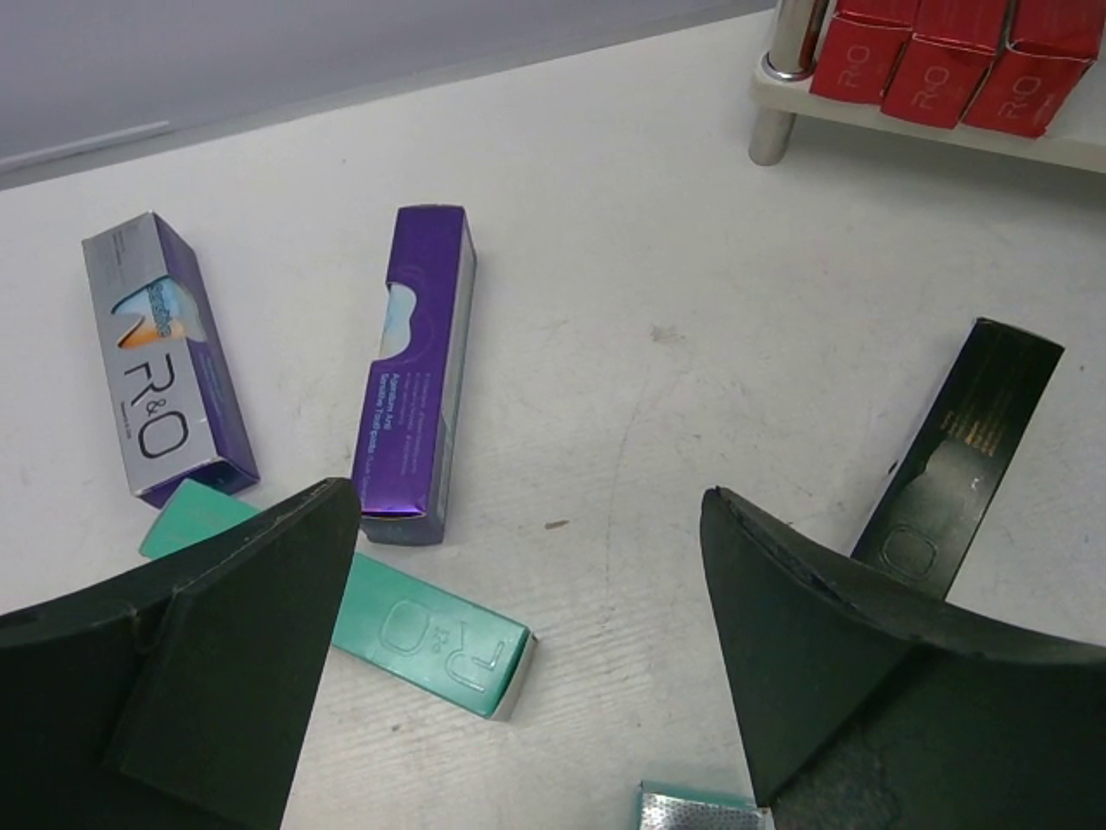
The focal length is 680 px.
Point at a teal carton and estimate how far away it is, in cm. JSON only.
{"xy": [451, 647], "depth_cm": 28.5}
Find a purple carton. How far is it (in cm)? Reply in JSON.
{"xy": [412, 396], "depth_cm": 33.9}
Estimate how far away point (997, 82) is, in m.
0.34
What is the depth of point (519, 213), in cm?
44.7
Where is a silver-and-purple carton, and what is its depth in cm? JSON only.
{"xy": [178, 419], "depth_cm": 35.2}
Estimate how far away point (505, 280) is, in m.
0.42
